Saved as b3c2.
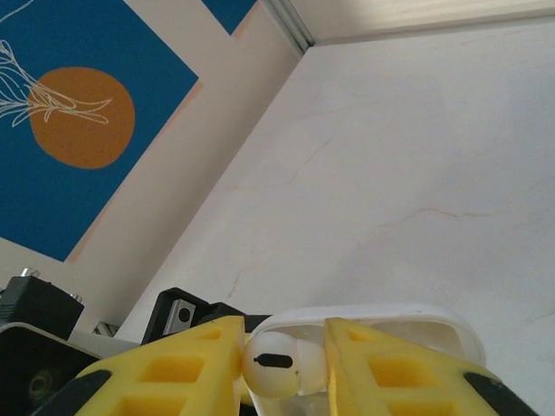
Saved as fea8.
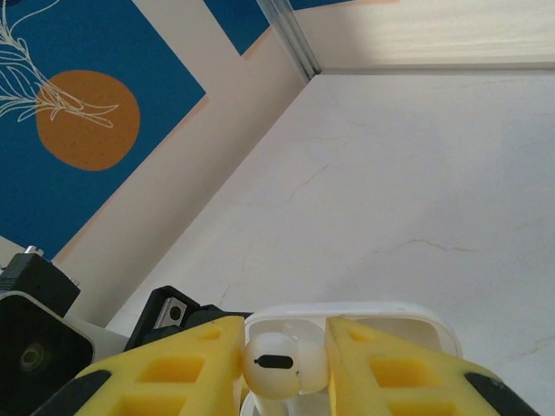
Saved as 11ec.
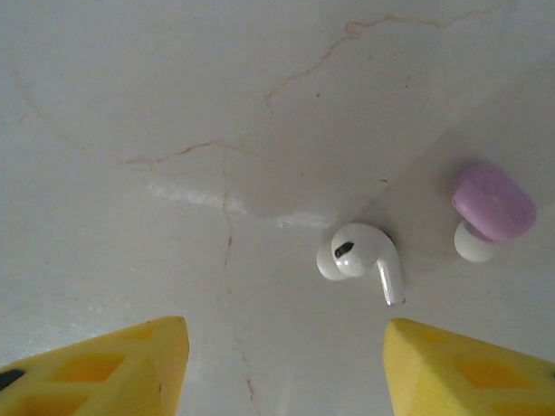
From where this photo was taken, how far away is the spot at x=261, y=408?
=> 162 mm.
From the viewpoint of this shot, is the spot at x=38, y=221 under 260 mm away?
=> Yes.
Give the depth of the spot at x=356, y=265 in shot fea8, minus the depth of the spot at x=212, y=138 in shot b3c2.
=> -284 mm.
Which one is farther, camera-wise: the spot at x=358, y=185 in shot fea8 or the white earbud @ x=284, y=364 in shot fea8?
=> The spot at x=358, y=185 in shot fea8.
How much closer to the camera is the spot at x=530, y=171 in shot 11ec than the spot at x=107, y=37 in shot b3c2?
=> 472 mm.
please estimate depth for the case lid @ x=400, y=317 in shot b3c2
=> 81 mm.
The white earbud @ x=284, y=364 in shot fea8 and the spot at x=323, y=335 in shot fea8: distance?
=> 15 mm.
